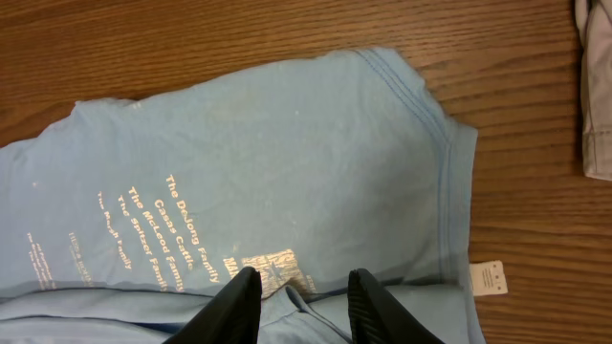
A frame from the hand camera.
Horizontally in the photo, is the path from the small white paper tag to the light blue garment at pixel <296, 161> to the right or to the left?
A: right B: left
B
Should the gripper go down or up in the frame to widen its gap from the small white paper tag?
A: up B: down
A
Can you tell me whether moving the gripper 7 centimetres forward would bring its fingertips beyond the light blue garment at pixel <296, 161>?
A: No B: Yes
A
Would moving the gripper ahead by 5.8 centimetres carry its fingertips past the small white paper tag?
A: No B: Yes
A
